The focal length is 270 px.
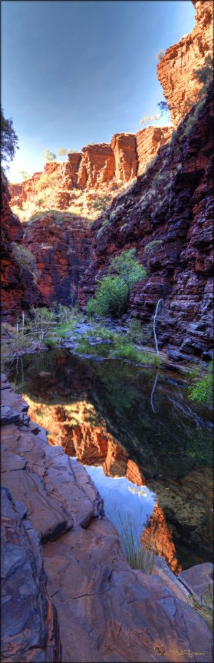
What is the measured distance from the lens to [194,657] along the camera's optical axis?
1.82m

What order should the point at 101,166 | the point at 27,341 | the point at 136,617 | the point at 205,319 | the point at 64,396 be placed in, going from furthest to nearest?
the point at 101,166
the point at 27,341
the point at 205,319
the point at 64,396
the point at 136,617

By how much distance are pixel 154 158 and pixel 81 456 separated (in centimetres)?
2757

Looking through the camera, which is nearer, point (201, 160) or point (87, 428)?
point (87, 428)

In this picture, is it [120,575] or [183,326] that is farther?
[183,326]

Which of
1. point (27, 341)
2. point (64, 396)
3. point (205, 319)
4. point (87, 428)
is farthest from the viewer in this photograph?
point (27, 341)

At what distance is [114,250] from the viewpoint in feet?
99.9

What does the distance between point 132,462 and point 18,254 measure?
17.2 m

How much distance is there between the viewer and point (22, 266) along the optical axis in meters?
19.0

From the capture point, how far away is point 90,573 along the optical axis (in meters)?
2.42

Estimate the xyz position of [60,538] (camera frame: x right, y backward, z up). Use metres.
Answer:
(-0.50, -2.88, -2.23)

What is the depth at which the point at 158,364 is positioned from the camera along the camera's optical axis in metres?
13.3

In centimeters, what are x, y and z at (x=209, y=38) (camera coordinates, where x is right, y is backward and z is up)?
(206, -538, 591)

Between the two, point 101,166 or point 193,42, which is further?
point 101,166

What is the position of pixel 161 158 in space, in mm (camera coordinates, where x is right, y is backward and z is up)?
(4905, -24078, 15583)

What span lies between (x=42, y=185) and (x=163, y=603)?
5836cm

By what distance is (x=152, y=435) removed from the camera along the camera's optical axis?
687cm

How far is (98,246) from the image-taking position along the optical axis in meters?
33.0

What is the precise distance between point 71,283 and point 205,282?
2825 centimetres

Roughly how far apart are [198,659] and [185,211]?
61.1ft

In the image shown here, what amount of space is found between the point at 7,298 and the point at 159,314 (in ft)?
30.1

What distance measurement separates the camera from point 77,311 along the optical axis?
33750 mm

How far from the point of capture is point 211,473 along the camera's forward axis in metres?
5.16
